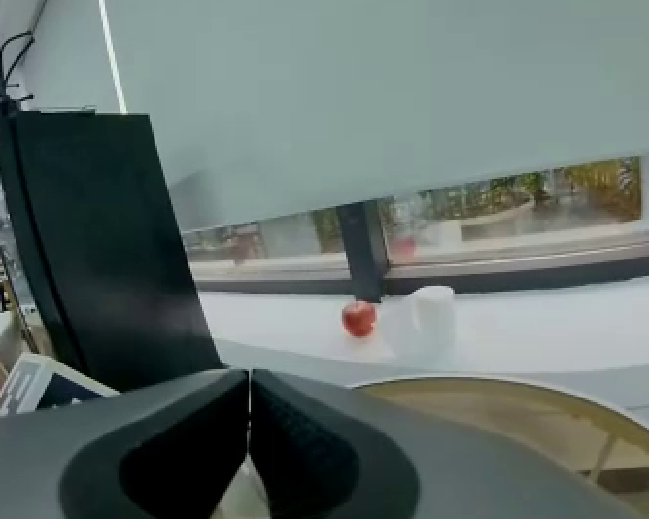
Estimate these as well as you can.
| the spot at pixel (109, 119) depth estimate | 52 centimetres. |
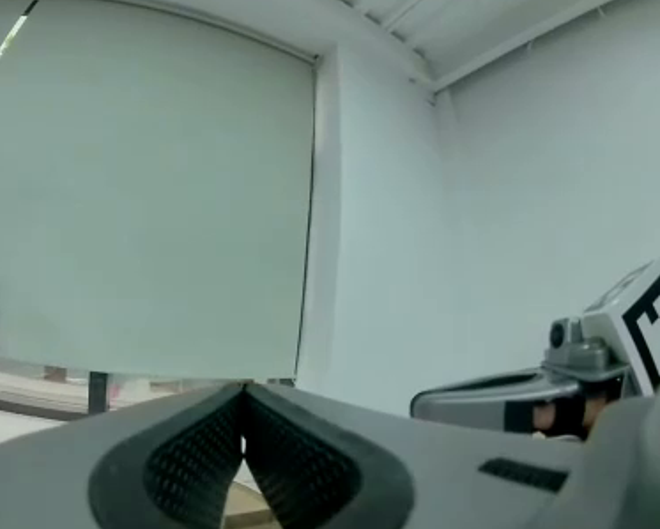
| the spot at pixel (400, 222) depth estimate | 150 centimetres. |
